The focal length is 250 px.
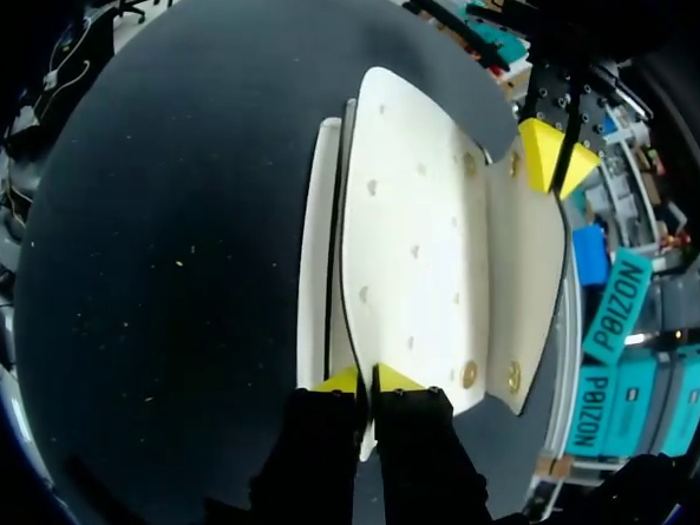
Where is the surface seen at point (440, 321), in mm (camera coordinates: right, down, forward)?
(53, 35, 138)

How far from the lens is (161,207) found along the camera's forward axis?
0.344 ft

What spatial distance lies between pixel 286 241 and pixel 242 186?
0.041 metres

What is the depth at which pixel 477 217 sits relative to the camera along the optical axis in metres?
0.174

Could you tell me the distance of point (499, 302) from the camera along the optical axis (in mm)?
160

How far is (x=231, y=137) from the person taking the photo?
0.130 metres

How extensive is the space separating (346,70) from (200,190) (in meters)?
0.179

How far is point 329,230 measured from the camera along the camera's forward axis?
0.151 m

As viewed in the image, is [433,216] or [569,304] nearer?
[433,216]

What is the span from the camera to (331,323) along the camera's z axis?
140mm

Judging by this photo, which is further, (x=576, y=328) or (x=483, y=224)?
(x=576, y=328)

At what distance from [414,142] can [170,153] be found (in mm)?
150

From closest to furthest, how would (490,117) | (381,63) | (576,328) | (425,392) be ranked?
(425,392)
(381,63)
(490,117)
(576,328)

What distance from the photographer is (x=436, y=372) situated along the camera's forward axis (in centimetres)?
13.1

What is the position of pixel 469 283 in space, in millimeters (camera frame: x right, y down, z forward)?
(82, 14, 158)

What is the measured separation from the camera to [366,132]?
0.393ft

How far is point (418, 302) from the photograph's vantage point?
0.421 feet

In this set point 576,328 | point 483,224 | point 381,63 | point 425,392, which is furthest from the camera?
point 576,328

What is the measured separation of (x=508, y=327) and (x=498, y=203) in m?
0.096

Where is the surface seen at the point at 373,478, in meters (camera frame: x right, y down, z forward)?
(0.013, 0.154, 0.129)

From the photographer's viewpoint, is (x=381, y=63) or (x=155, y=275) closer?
(x=155, y=275)

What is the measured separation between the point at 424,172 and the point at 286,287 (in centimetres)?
10.6
